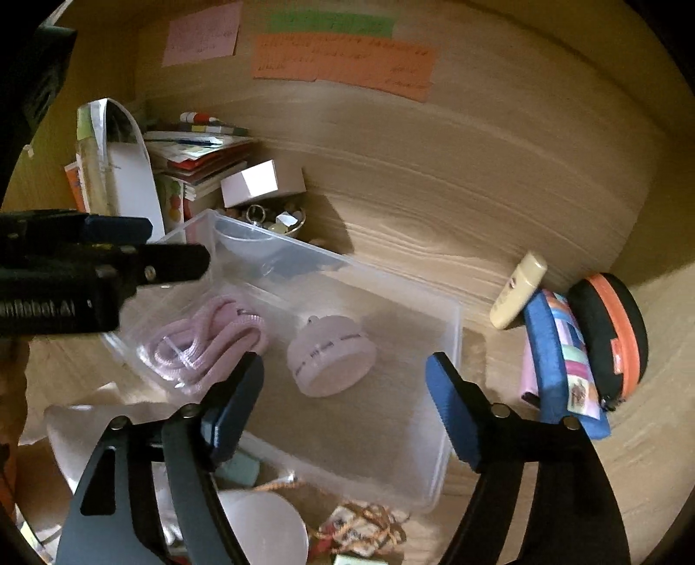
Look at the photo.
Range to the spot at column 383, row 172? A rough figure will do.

0.28 meters

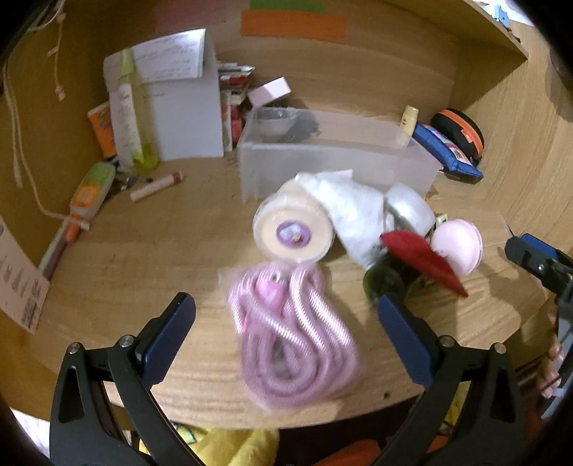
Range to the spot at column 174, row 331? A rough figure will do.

0.08 meters

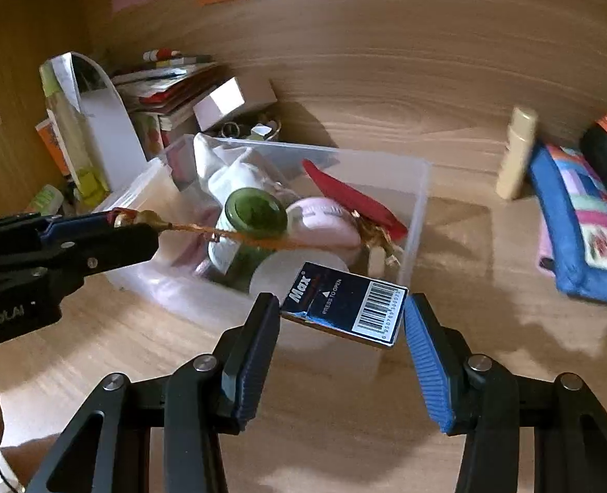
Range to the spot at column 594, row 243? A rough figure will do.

0.16 meters

